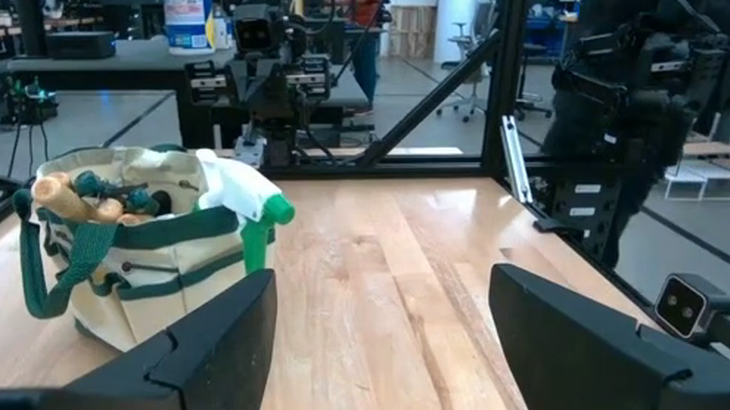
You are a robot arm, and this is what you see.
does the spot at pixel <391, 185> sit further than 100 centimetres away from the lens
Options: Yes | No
No

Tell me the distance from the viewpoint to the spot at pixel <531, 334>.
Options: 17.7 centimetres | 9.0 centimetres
9.0 centimetres

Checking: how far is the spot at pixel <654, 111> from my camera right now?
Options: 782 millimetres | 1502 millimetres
782 millimetres

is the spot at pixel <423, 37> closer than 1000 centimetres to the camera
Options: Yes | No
Yes

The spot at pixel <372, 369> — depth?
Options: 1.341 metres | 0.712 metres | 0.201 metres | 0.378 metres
0.378 metres

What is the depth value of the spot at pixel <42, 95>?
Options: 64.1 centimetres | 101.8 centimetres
101.8 centimetres

